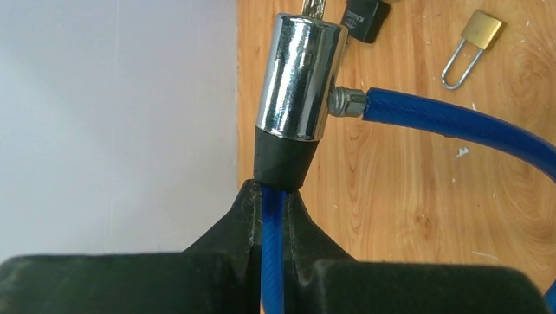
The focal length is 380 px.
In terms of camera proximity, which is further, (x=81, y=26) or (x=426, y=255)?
(x=81, y=26)

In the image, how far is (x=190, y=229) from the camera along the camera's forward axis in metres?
0.700

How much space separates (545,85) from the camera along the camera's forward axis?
0.293 metres

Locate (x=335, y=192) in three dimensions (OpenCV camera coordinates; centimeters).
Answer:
(7.7, 4.7, 50.2)

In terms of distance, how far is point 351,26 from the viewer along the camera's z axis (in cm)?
44.8

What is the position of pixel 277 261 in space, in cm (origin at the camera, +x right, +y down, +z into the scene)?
(0.0, 3.7, 13.2)

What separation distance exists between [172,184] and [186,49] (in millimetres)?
260

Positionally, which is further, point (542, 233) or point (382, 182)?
point (382, 182)

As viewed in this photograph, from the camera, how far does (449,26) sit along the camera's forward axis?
364 mm

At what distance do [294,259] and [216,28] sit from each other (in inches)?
29.25

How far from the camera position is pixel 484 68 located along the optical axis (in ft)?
1.098

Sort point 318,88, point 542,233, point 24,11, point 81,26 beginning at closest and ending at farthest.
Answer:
point 318,88 < point 542,233 < point 24,11 < point 81,26

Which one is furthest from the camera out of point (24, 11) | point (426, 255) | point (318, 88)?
point (24, 11)

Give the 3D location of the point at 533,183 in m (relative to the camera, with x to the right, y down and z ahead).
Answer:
(0.205, 0.022, 0.299)

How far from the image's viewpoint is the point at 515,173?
0.310m

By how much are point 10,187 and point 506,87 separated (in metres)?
0.649

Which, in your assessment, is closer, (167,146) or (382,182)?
(382,182)

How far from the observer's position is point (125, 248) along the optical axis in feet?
2.086

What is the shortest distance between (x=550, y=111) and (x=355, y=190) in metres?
0.229

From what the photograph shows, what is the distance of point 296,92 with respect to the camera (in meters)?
0.119

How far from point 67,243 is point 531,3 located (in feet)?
2.188

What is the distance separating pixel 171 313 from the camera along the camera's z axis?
0.104ft

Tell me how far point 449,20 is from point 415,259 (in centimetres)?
24.5
